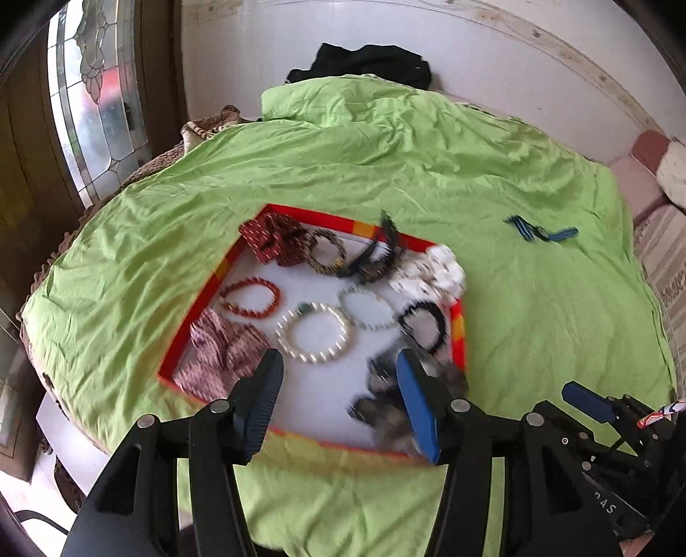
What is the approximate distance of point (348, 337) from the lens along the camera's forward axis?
246 millimetres

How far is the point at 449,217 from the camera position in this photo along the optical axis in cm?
42.1

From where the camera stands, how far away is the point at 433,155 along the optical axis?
51.9cm

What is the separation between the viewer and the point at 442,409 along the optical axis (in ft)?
0.248

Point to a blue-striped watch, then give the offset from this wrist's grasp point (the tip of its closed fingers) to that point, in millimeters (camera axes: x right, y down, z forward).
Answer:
(541, 230), offset (451, -161, 326)

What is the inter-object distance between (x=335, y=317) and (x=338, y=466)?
0.471 feet

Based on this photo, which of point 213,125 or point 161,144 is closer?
point 213,125

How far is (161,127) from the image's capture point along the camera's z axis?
2.392 ft

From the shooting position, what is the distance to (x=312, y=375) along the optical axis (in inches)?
8.78

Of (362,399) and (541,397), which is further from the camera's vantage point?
(541,397)

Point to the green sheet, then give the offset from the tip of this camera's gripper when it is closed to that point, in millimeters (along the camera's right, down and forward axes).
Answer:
(514, 308), offset (240, -4, 177)

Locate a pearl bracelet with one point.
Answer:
(311, 332)

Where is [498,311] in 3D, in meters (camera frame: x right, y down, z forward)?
(0.208, 0.033, 0.303)

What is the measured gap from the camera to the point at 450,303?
276 mm

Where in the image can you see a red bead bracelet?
[251,299]

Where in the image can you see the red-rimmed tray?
[246, 253]

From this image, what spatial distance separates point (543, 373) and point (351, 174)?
463 millimetres

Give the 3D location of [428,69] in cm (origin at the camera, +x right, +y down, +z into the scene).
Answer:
(25.8, -63.7, 54.6)

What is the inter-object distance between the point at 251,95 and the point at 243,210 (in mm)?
808

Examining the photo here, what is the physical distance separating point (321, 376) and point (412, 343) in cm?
8.4

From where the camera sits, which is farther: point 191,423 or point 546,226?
point 546,226

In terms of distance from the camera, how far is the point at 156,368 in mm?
199
